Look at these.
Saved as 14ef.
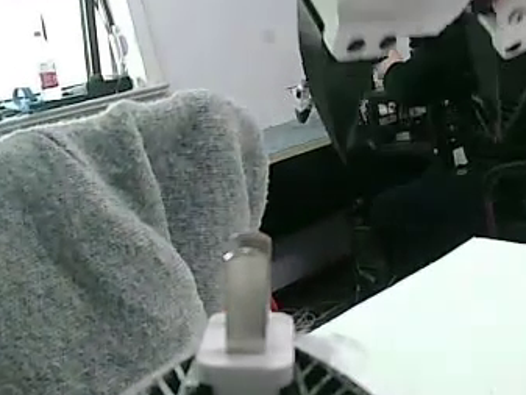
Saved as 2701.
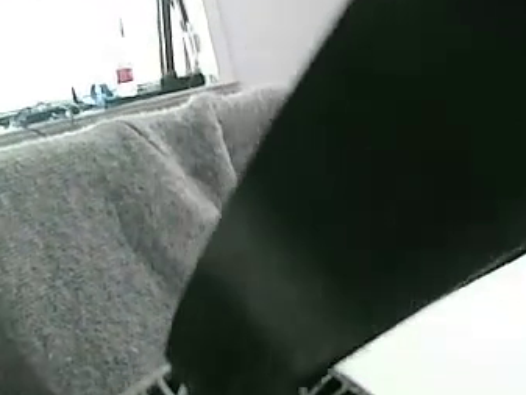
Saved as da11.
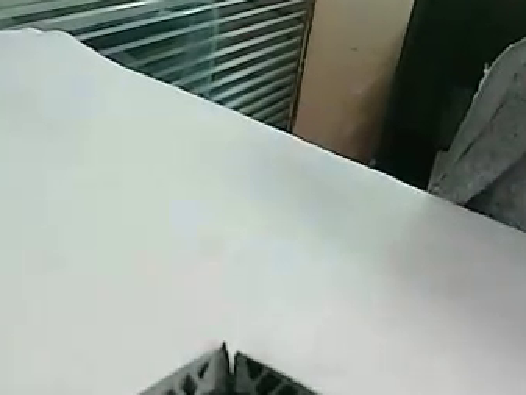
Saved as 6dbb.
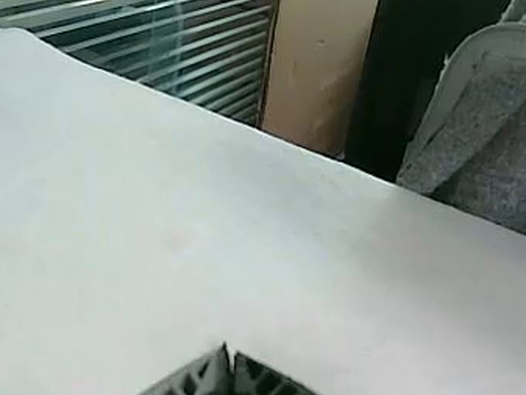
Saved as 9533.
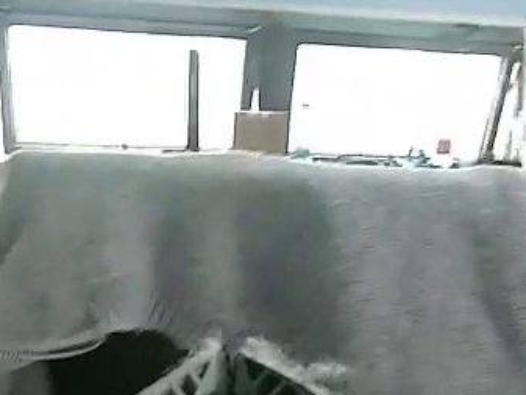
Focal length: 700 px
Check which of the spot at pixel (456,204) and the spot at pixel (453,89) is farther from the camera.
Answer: The spot at pixel (453,89)
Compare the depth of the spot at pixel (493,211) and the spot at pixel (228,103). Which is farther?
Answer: The spot at pixel (228,103)
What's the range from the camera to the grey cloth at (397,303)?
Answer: 37.4 cm
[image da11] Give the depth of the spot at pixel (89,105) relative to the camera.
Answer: 51.2 cm
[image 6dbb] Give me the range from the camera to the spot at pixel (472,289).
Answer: 38.9 cm
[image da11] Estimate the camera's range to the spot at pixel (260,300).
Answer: 34.9 cm
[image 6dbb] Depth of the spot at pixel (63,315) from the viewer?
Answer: 31.3 cm
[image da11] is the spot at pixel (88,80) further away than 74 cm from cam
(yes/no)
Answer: No
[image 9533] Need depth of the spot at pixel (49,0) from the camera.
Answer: 233.6 cm
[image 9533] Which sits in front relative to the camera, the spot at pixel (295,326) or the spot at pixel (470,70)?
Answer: The spot at pixel (295,326)
